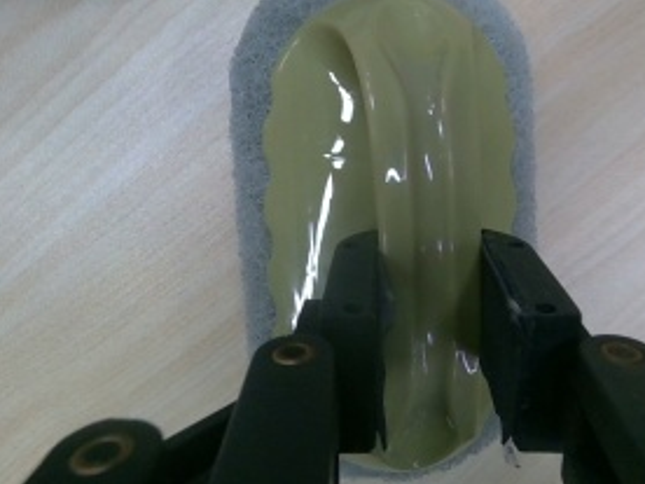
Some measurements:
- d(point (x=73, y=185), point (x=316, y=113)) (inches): 3.3
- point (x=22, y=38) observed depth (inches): 5.7
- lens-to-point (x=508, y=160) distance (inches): 4.8
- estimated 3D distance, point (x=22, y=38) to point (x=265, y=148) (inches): 3.1
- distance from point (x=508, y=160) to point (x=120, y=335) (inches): 4.9
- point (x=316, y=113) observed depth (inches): 4.2
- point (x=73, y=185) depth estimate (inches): 6.0
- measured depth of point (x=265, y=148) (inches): 4.7
